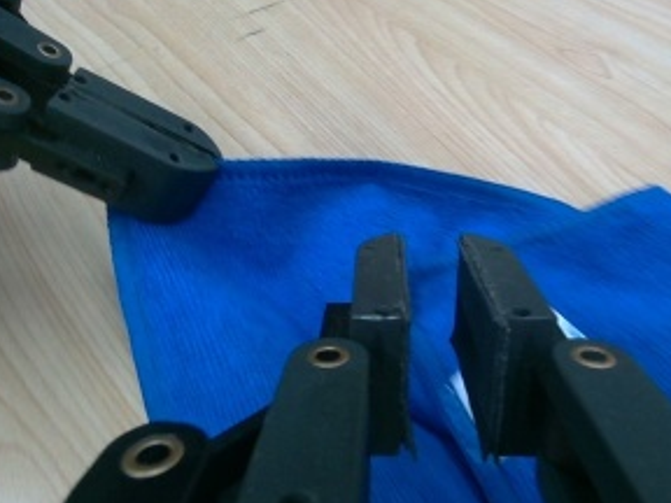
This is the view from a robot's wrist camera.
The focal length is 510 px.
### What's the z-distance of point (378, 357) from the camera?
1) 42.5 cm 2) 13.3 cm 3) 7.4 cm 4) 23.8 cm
3

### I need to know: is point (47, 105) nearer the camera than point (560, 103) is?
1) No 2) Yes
2

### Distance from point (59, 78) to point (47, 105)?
1.3 cm

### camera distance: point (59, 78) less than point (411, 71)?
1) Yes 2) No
1

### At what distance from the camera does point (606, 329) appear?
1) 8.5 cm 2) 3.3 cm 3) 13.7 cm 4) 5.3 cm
3

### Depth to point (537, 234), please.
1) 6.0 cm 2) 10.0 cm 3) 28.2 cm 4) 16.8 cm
4

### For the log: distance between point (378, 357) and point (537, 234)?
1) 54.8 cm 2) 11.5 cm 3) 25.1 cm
2

